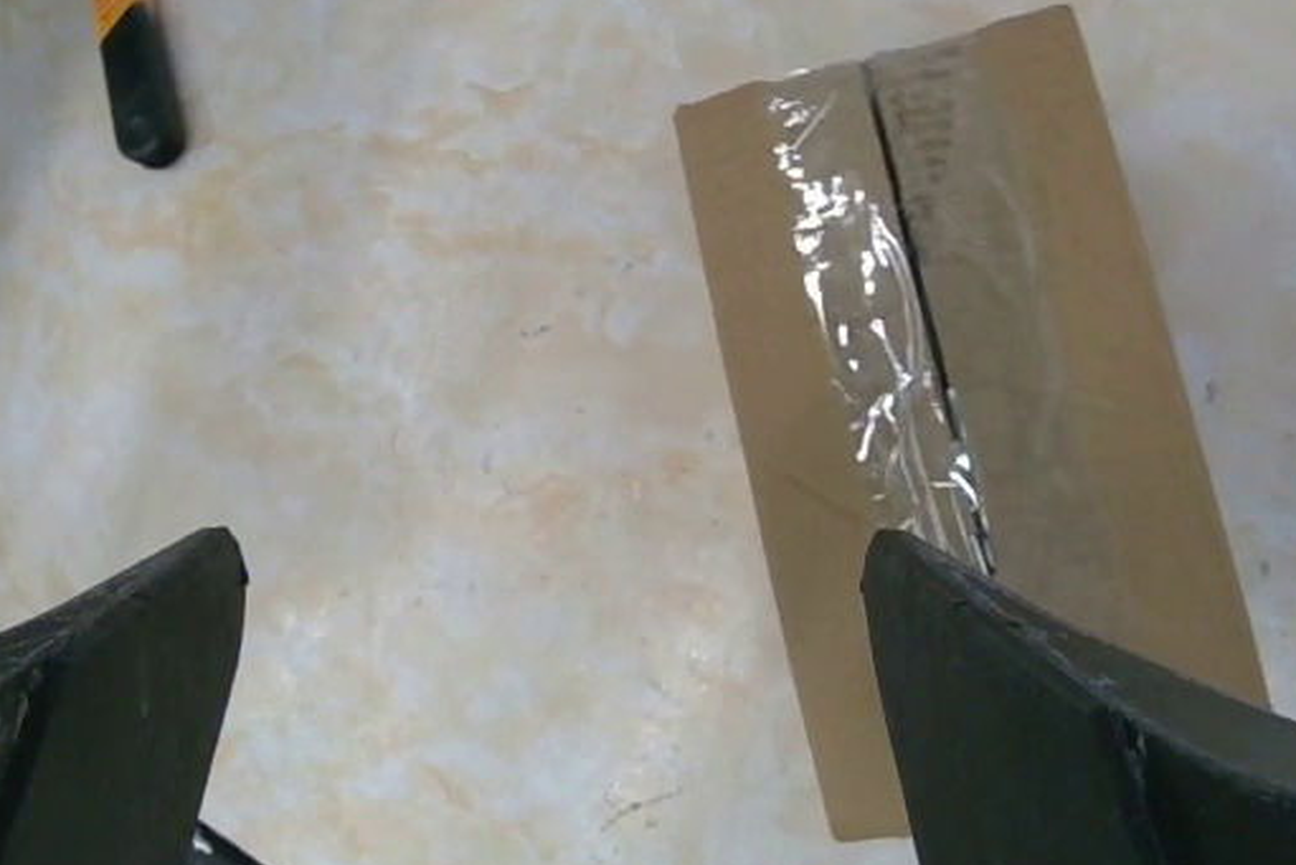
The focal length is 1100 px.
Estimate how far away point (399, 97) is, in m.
0.433
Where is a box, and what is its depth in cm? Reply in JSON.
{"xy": [949, 361], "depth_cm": 24.2}
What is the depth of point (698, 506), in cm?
38.3
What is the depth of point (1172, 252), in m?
0.346
